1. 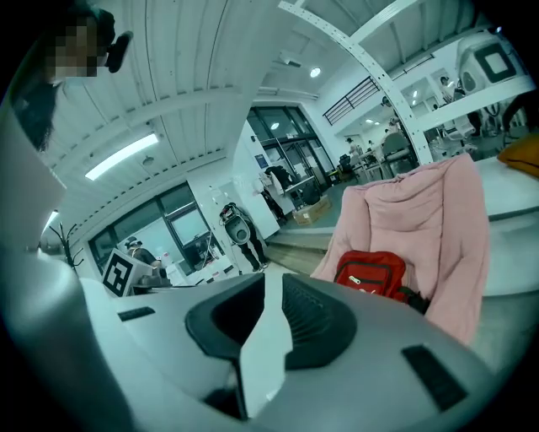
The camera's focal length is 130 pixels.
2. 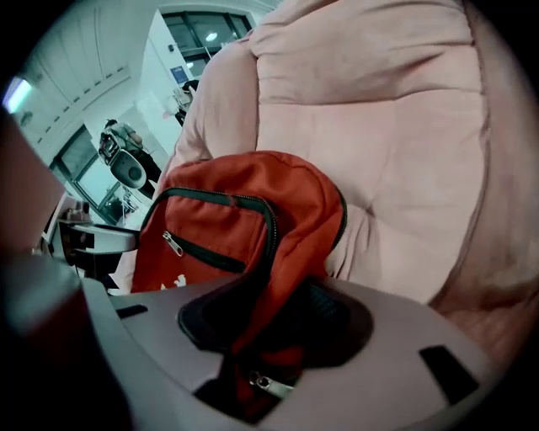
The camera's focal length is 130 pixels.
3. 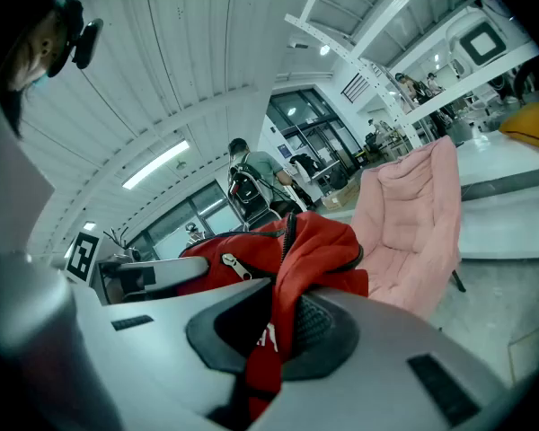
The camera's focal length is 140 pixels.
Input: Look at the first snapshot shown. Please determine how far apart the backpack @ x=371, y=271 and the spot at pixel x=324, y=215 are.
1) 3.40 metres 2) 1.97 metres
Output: 2) 1.97 metres
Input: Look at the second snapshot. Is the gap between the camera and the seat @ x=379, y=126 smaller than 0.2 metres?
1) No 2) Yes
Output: 2) Yes
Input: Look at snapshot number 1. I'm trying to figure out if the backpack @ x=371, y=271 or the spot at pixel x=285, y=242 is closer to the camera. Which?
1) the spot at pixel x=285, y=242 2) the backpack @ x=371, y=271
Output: 2) the backpack @ x=371, y=271
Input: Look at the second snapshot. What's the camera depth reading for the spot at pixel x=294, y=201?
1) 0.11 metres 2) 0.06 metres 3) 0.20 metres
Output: 1) 0.11 metres
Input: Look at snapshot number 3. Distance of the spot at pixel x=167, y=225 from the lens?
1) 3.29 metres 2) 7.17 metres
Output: 1) 3.29 metres
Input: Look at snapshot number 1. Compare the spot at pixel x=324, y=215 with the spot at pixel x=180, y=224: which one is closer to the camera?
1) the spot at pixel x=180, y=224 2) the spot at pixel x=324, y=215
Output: 2) the spot at pixel x=324, y=215
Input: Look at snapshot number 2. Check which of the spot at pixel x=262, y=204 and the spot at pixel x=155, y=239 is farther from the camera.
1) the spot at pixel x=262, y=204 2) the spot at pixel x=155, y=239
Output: 2) the spot at pixel x=155, y=239
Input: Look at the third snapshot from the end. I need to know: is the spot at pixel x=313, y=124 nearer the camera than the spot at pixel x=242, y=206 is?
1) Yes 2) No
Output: 2) No
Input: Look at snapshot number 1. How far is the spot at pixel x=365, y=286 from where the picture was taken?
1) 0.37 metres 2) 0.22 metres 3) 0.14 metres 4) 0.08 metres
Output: 1) 0.37 metres
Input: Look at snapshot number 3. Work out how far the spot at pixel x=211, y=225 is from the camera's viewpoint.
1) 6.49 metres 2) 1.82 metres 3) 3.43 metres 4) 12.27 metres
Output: 3) 3.43 metres
